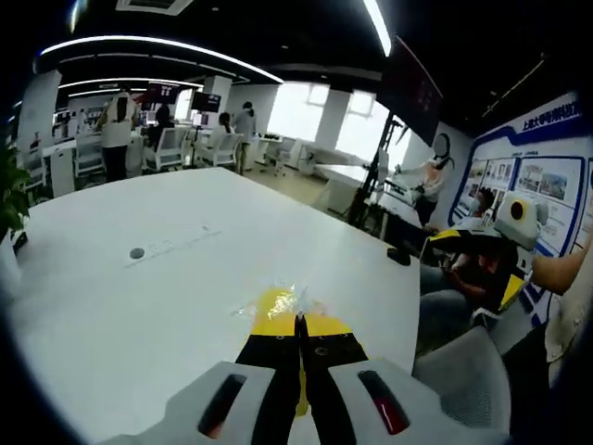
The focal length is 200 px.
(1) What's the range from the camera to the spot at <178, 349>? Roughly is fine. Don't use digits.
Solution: Twenty centimetres
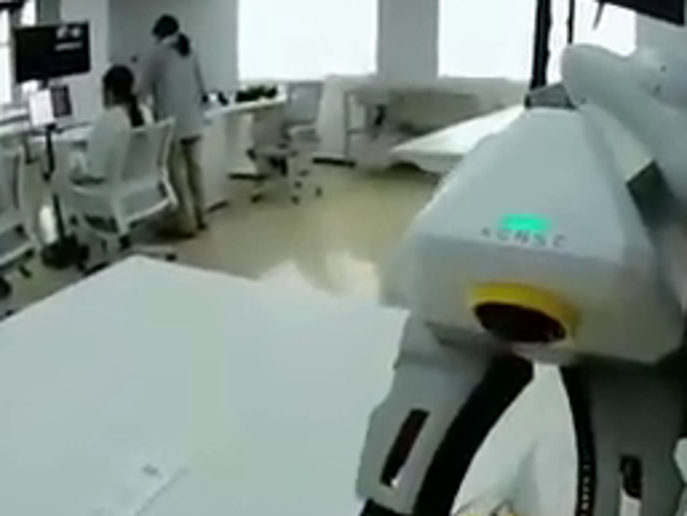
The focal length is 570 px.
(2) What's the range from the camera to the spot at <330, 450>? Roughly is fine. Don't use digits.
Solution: Sixty-one centimetres
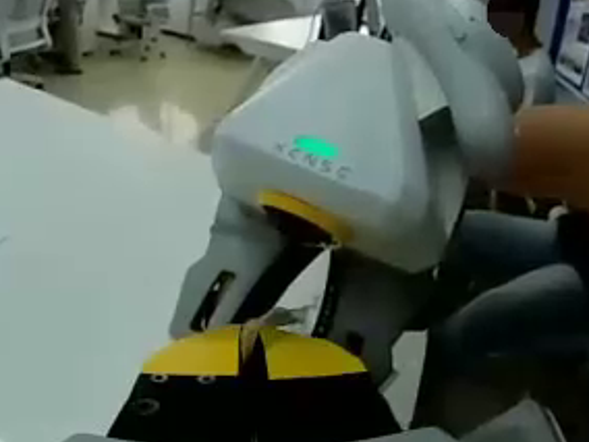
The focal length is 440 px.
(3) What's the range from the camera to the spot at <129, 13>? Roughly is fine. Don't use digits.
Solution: Three hundred ninety-seven centimetres
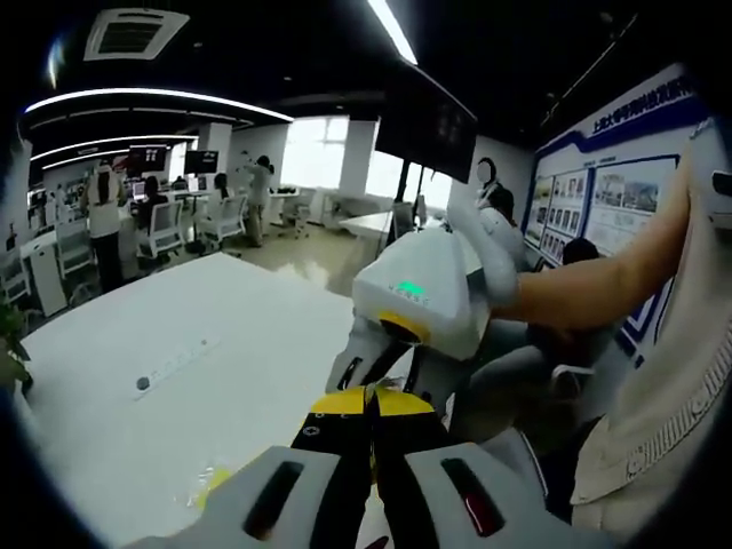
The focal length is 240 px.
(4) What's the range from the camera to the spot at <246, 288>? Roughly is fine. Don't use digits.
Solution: Eighty-one centimetres
